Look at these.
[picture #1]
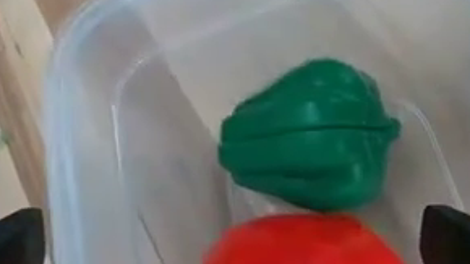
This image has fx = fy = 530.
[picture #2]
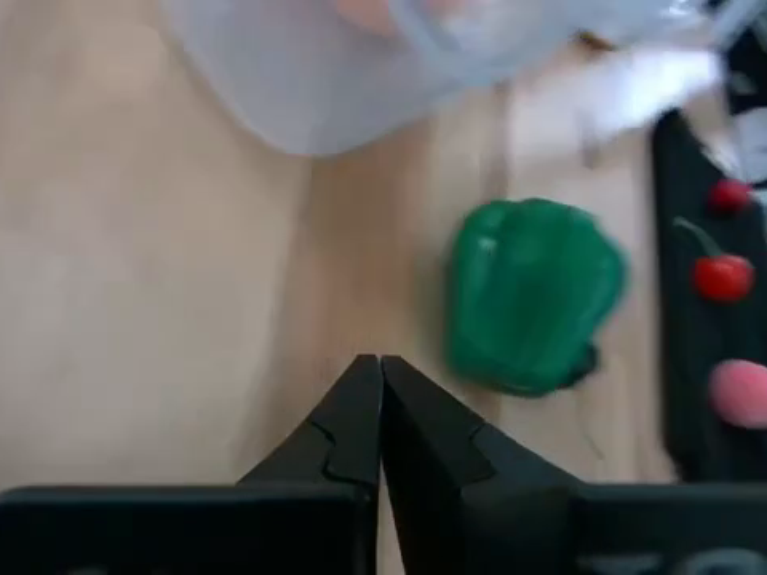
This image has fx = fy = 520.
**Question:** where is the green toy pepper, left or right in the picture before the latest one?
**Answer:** right

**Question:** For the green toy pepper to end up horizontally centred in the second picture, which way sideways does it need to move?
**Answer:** left

